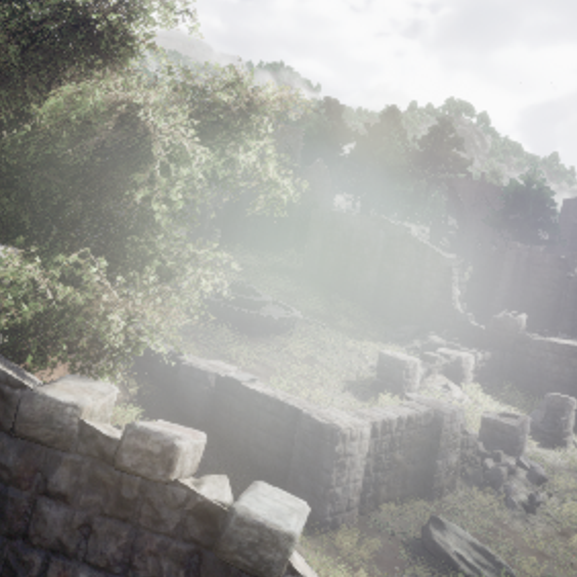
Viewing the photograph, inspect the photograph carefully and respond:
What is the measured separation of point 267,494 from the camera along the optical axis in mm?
7510

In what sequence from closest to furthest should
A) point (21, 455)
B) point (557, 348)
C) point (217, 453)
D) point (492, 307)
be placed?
point (21, 455), point (217, 453), point (557, 348), point (492, 307)

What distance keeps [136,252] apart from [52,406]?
3957 mm

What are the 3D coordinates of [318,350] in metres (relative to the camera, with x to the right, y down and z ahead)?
(1.51, 2.53, 30.22)

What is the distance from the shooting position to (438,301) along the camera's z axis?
37761 millimetres

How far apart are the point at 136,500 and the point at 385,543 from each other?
37.3 ft

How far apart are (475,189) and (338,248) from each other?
2602 centimetres

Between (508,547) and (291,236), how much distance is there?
3453cm

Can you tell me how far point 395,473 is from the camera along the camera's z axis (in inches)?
744

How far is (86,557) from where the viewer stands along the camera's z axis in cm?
744

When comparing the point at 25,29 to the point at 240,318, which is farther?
the point at 240,318

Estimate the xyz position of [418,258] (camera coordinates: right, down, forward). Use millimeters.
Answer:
(7895, -1906, 38797)

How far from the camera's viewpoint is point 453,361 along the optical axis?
30.5 metres

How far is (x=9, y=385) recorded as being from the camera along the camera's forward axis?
7644mm

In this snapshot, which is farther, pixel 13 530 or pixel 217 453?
pixel 217 453

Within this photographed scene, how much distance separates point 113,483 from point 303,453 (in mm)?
10237

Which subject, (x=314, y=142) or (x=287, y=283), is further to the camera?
(x=314, y=142)

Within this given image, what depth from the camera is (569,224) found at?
62364mm

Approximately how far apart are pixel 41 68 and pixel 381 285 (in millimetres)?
32293

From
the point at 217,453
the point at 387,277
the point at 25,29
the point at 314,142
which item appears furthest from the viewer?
the point at 314,142

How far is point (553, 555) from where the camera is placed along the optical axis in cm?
1876

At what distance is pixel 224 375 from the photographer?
20.1 m

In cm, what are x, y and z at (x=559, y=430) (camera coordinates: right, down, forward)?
(1118, 562, 2724)
